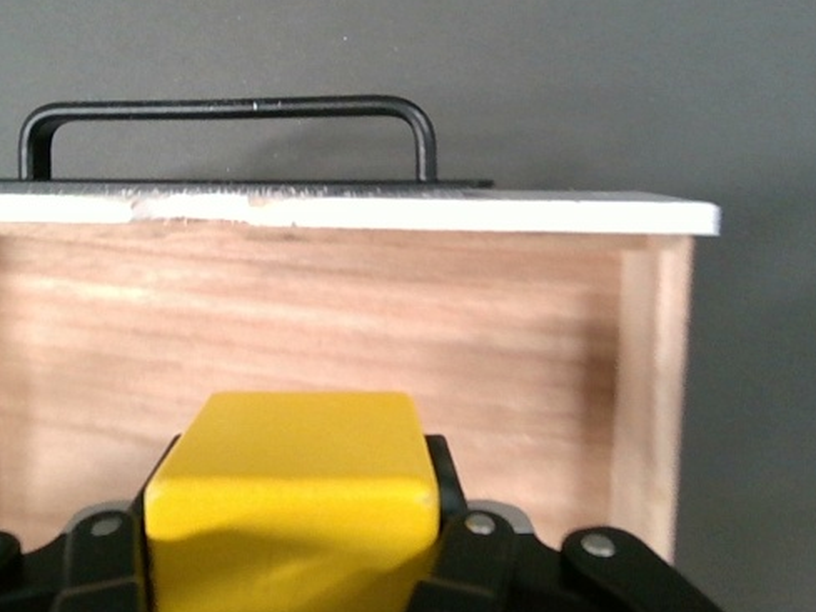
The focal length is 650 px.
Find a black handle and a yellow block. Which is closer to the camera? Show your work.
Black handle: pixel (45, 120), depth: about 24.9 cm
Yellow block: pixel (291, 506), depth: about 10.6 cm
Depths: 10.6 < 24.9
Answer: yellow block
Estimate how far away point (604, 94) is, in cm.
34.9
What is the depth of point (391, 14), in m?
0.360
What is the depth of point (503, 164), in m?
0.365
